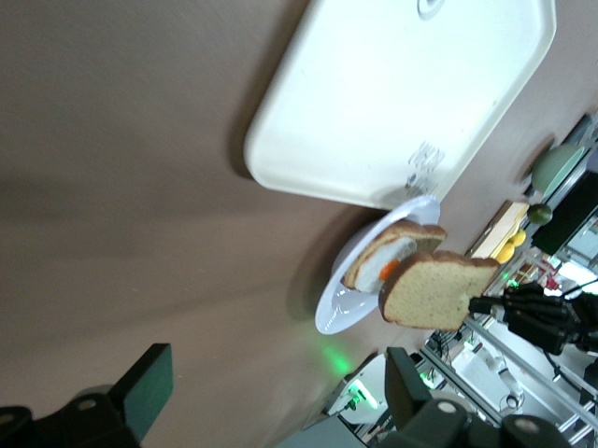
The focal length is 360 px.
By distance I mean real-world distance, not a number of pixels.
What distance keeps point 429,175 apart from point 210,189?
1.047 ft

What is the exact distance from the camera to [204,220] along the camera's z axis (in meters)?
0.248

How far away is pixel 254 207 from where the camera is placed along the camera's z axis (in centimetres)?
27.6

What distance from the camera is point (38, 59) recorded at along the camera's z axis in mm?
139

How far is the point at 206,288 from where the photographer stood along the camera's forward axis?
0.295 metres

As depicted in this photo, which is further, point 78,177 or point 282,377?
point 282,377

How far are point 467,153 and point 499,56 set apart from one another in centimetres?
13.2

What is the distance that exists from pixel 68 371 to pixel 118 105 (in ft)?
0.627

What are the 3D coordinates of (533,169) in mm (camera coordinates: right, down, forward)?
(557, -141, 862)

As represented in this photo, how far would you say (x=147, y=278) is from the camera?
9.62 inches

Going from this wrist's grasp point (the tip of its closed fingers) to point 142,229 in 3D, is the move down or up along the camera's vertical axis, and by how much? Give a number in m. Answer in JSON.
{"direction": "up", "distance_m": 0.062}

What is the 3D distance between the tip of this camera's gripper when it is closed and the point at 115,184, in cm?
12.5

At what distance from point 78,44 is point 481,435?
0.646 ft

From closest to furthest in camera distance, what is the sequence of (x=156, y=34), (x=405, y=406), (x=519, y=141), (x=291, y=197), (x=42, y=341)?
(x=405, y=406) < (x=156, y=34) < (x=42, y=341) < (x=291, y=197) < (x=519, y=141)

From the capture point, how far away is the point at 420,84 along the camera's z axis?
1.053 ft

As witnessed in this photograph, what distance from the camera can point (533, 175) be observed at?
2.840 feet

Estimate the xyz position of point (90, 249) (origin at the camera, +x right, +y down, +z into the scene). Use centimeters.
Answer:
(-11.9, 1.2, 20.2)

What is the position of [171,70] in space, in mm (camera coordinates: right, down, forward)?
(-63, -76, 174)

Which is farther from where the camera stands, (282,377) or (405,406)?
(282,377)

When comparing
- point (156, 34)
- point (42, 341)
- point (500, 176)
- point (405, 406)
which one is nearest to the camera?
point (405, 406)

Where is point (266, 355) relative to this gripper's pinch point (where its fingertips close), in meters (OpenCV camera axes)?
(-0.035, 0.100, 0.298)

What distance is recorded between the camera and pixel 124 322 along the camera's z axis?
0.836 feet

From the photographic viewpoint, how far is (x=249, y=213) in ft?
0.906

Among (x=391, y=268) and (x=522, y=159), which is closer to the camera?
(x=391, y=268)

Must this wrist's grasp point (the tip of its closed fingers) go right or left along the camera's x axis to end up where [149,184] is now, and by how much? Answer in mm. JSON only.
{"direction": "left", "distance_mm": 75}

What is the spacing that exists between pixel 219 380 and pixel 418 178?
0.336 meters

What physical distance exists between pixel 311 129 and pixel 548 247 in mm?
1980
